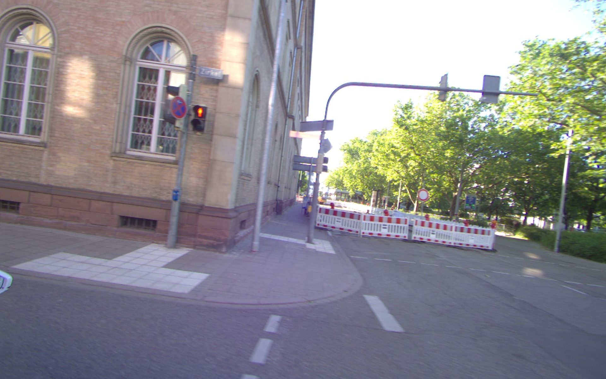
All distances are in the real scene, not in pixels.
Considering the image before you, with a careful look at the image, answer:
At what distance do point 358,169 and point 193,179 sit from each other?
61.2 meters

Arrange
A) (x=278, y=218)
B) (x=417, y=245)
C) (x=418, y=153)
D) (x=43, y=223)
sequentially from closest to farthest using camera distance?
(x=43, y=223), (x=417, y=245), (x=278, y=218), (x=418, y=153)

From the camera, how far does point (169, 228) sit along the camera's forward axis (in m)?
6.56

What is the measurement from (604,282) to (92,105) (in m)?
15.5

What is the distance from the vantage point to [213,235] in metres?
6.75

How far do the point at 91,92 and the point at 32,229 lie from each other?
304 cm

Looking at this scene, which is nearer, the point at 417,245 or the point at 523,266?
the point at 523,266

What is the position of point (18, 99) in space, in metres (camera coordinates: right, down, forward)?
(-6.77, -2.24, 7.37)

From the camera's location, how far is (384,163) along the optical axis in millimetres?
46882

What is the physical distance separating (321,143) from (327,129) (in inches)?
20.7

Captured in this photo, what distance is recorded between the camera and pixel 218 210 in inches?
267

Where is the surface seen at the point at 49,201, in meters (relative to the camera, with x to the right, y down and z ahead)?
(-5.57, 0.06, 6.79)

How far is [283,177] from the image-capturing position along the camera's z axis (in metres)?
19.2

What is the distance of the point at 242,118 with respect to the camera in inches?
279

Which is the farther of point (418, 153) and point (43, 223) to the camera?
point (418, 153)

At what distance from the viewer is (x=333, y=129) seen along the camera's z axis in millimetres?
10424

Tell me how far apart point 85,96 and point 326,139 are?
22.5ft

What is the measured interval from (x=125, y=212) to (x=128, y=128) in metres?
1.85

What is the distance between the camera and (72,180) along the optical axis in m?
6.90

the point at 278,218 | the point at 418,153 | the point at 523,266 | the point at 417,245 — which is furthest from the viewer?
the point at 418,153

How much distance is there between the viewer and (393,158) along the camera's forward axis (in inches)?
1756

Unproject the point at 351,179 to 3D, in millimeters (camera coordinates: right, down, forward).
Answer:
(10225, -3906, 68006)

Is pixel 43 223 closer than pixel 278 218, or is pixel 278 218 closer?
pixel 43 223
